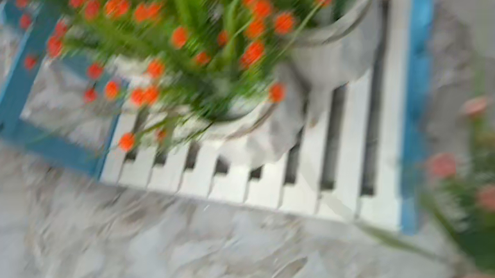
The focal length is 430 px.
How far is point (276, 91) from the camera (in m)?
0.24
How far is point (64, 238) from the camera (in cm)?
42.0
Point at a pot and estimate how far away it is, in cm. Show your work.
Position in the image: (336, 49)
Opposite edges: (300, 75), (382, 16)
Size in pixels = √((382 − 300)² + (75 − 16)²) = 101 px
True size ≈ 8.0 cm
Distance = focal length × true size / size in pixels = 430 × 8.0 / 101 = 34.1 cm
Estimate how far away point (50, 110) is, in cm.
49.1
